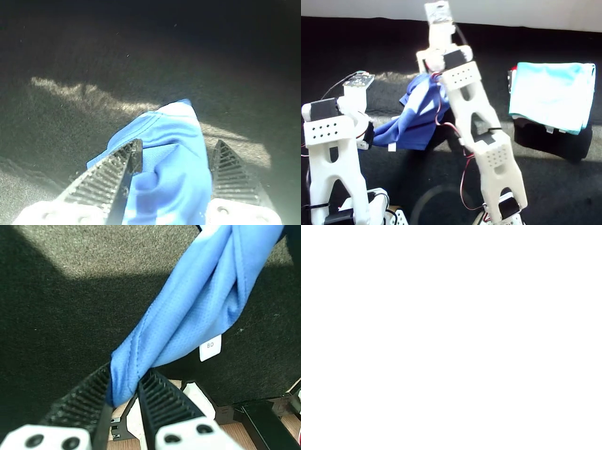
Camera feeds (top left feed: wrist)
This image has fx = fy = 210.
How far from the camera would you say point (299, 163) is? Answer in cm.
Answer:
About 21.6 cm.
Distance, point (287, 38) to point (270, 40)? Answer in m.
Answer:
About 0.019 m apart.
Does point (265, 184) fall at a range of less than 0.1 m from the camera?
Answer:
no
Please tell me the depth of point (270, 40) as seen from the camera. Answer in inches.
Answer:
It's about 9.8 in away.
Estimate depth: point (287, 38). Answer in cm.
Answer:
24.6 cm.
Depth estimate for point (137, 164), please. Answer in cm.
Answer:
That's 12.3 cm.
